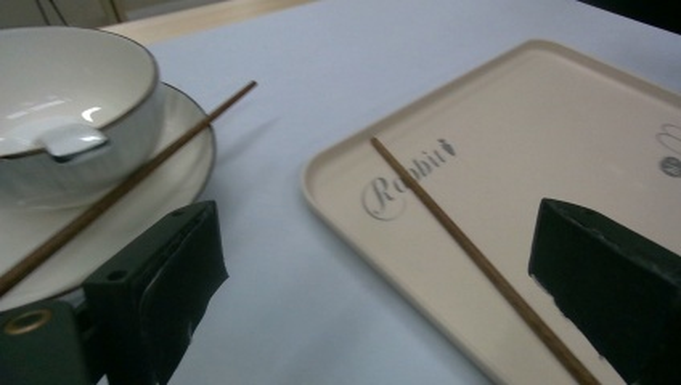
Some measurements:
Prompt: Quick one: depth of the spot at pixel (598, 74)?
Response: 38.1 cm

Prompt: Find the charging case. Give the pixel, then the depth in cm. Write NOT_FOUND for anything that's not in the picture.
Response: NOT_FOUND

Prompt: distance camera the spot at pixel (619, 268)
Response: 6.8 cm

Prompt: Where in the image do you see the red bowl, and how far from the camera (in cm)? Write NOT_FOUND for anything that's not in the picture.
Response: NOT_FOUND

Prompt: Where in the image can you see the white spoon? Write NOT_FOUND for anything that's not in the picture.
Response: (69, 137)

